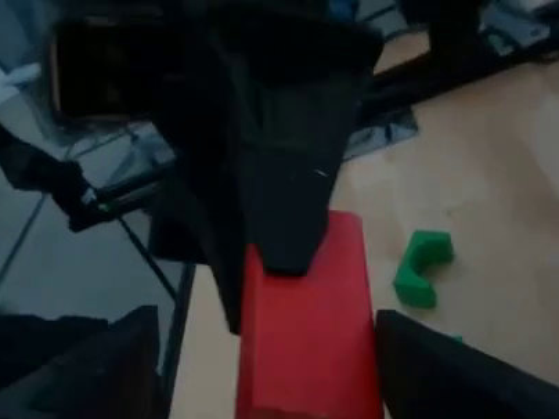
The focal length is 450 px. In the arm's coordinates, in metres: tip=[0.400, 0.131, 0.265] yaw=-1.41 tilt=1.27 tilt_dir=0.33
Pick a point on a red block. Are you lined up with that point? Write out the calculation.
Red block: at (309, 400)
Going straight down, the gripper lands at: (265, 327)
Offset right in the picture: about 0.007 m
Offset up in the picture: about -0.020 m
Picture right, in the arm's axes = (cos(yaw), sin(yaw)) = (cos(-1.41), sin(-1.41)) = (0.160, -0.987)
Picture up, in the arm's axes = (-sin(yaw), cos(yaw)) = (0.987, 0.160)
Move = offset right * picture right + offset up * picture up = 0.007 * (0.160, -0.987) + (-0.020) * (0.987, 0.160) = (-0.019, -0.010) m
Goal = tip + move = (0.400, 0.131) + (-0.019, -0.010) = (0.381, 0.121) m
Distance to move = sqrt((-0.019)^2 + (-0.010)^2) = 0.021 m
Lined up (within 0.02 m)? 0.021 >= 0.02, so no
